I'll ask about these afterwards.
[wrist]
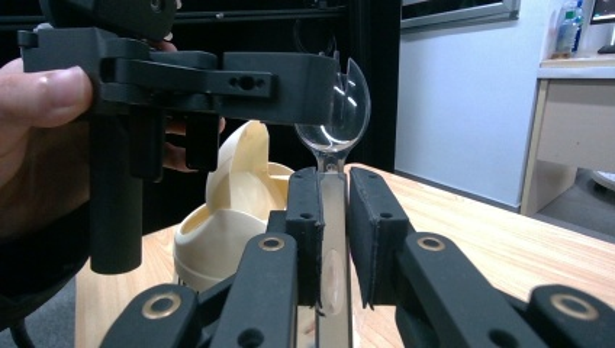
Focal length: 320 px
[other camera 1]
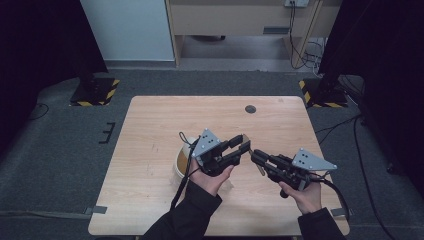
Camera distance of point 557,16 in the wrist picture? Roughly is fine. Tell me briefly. 1.2 meters.
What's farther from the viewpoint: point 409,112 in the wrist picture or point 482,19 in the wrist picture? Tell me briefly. Point 409,112 in the wrist picture.
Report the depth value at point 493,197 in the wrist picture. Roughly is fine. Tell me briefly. Depth: 1.6 meters.
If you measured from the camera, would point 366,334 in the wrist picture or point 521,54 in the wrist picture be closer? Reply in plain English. Point 366,334 in the wrist picture, by the look of it.
